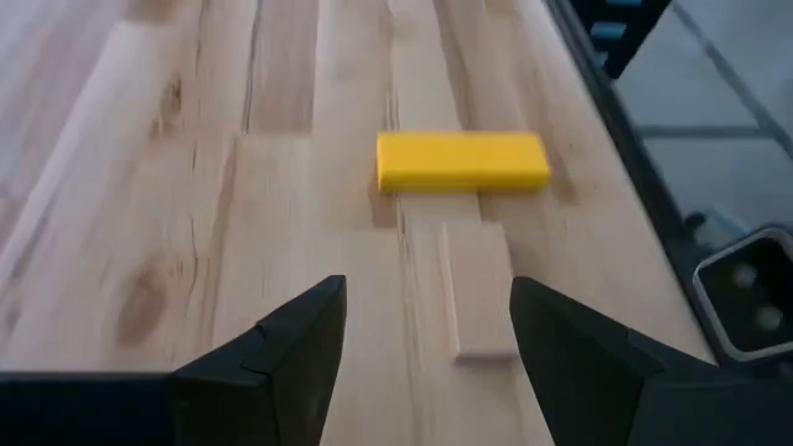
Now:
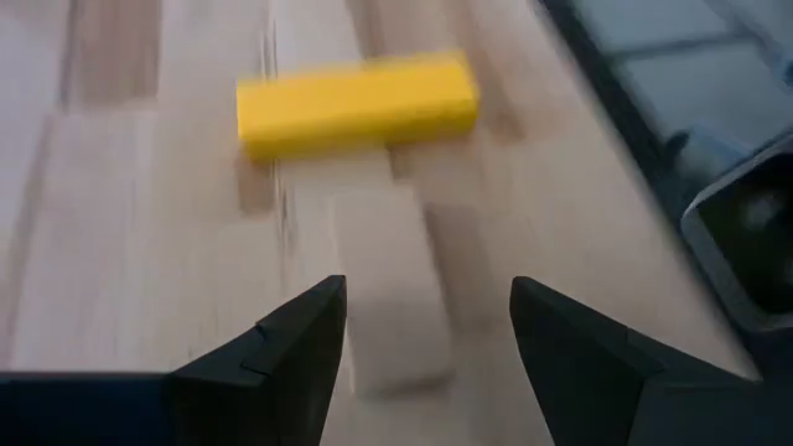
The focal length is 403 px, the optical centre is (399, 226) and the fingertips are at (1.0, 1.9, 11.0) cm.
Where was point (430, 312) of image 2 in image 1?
[508, 314]
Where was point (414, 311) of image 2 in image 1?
[497, 312]
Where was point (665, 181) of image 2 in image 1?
[679, 249]
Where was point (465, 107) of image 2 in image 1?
[536, 175]
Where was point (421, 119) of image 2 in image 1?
[505, 179]
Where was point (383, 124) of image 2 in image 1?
[478, 179]
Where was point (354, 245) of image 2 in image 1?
[458, 264]
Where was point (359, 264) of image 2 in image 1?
[460, 276]
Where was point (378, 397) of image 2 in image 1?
[464, 367]
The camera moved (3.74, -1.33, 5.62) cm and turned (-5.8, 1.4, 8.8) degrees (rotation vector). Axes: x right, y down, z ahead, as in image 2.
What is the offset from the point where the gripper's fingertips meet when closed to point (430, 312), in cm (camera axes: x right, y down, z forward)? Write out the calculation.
Match in image 1: (508, 314)
Lens distortion: small
Without the rotation = (508, 314) rotated by (5.8, -1.4, -8.8) degrees = (505, 255)
Disparity in x = 505 − 430 = 75 px
Pixels from centre = 505 − 399 = 106 px
Depth = (focal length × move right − pixels from centre × move ahead) / disparity = (403 × 3.74 − 106 × 5.62) / 75 = (1507.22 − 595.72) / 75 = 911.5 / 75 = 12.2 cm
Right of the camera = (x − centre x) × depth / focal length = (430 − 399) × 12.2 / 403 = 0.9 cm
Down from the camera = (y − centre y) × depth / focal length = (312 − 226) × 12.2 / 403 = 2.6 cm
Offset = (right, down, depth) − fingertips = (0.9, 2.6, 12.2) − (1.0, 1.9, 11.0) = (-0.1, 0.7, 1.2) cm
Between the fingers? maybe
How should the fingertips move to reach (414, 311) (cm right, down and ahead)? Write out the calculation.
Match in image 1: (497, 312)
Lens distortion: small
Without the rotation = (497, 312) rotated by (5.8, -1.4, -8.8) degrees = (494, 255)
Disparity in x = 494 − 414 = 80 px
Pixels from centre = 494 − 399 = 95 px
Depth = (focal length × move right − pixels from centre × move ahead) / disparity = (403 × 3.74 − 95 × 5.62) / 80 = (1507.22 − 533.9) / 80 = 973.32 / 80 = 12.2 cm
Right of the camera = (x − centre x) × depth / focal length = (414 − 399) × 12.2 / 403 = 0.5 cm
Down from the camera = (y − centre y) × depth / focal length = (311 − 226) × 12.2 / 403 = 2.6 cm
Offset = (right, down, depth) − fingertips = (0.5, 2.6, 12.2) − (1.0, 1.9, 11.0) = (-0.5, 0.7, 1.2) cm
Between the fingers? maybe
